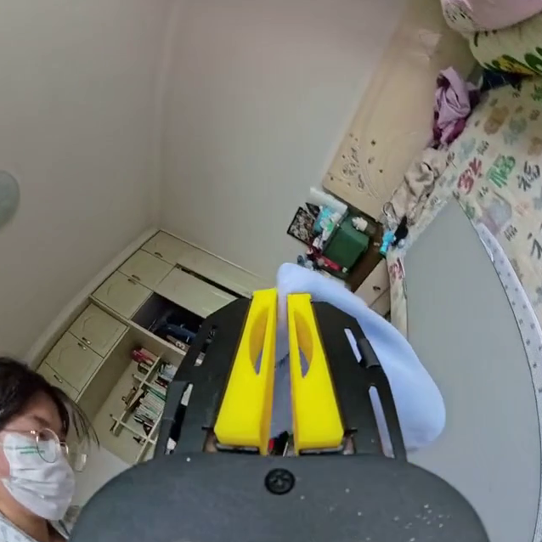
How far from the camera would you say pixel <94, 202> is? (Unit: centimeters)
Maybe 221.3 centimeters.

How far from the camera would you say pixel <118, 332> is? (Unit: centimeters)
Maybe 265.8 centimeters.

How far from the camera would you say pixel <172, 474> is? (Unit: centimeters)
Maybe 4.0 centimeters.

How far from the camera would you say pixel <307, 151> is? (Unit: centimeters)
Maybe 224.9 centimeters.

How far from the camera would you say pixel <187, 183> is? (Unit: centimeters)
Maybe 293.2 centimeters.

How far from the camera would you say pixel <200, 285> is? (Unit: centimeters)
Maybe 321.1 centimeters.

